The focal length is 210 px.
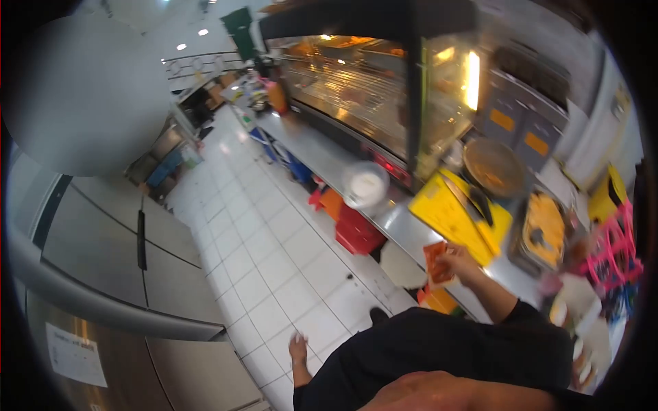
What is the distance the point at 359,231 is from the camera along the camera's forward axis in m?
1.20

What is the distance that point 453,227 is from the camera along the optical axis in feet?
2.03

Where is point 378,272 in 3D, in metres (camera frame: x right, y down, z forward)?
(0.366, 0.455, 1.464)

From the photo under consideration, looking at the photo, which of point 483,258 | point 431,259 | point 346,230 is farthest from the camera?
point 346,230

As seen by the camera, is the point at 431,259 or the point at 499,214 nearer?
the point at 431,259

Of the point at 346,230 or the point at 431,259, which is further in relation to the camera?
the point at 346,230

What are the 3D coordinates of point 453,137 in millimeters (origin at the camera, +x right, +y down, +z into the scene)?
(476, -278, 664)

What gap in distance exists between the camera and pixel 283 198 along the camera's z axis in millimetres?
1964

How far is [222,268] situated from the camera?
1.75m

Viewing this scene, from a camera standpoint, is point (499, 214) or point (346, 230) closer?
point (499, 214)

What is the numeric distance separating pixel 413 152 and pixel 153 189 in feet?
11.06

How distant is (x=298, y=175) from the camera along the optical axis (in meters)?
1.78

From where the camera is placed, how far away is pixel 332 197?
141.3 centimetres

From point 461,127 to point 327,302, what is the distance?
1357 millimetres

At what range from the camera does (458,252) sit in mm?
400

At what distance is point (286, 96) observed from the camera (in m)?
1.14

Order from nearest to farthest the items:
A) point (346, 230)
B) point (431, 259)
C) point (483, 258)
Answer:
point (431, 259)
point (483, 258)
point (346, 230)

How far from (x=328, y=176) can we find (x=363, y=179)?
0.17 meters

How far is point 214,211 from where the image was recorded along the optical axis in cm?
213.9

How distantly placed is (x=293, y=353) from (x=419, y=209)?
64.3 cm

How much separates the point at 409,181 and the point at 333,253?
1.03 metres

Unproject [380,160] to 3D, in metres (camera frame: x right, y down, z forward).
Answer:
(0.193, -0.188, 0.747)

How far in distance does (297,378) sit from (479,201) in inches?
31.84
